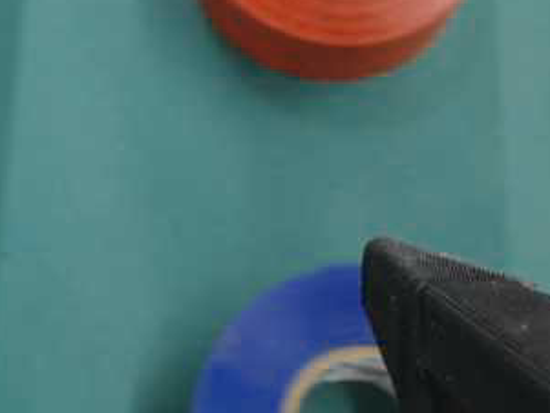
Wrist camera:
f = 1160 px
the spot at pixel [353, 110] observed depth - 30 cm
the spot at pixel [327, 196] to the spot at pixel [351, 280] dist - 3 cm
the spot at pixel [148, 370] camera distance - 26 cm
